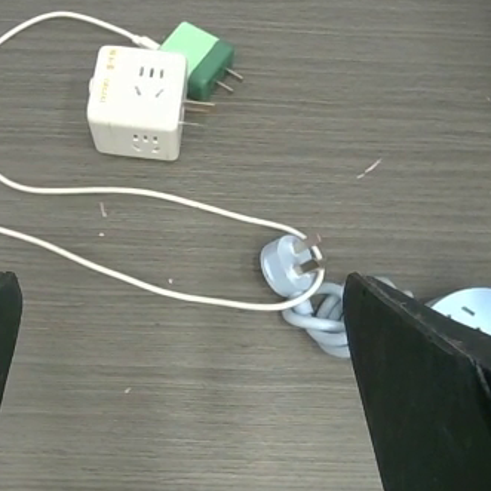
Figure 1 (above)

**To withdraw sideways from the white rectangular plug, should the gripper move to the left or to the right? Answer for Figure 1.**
right

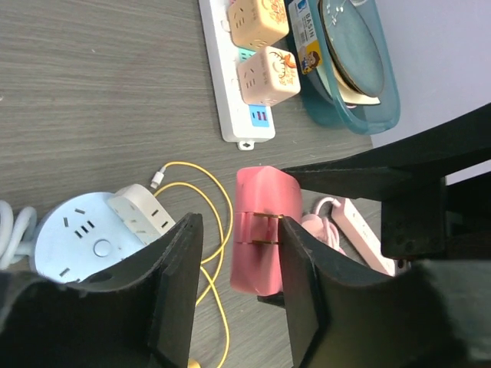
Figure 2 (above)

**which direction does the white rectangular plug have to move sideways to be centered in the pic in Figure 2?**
left

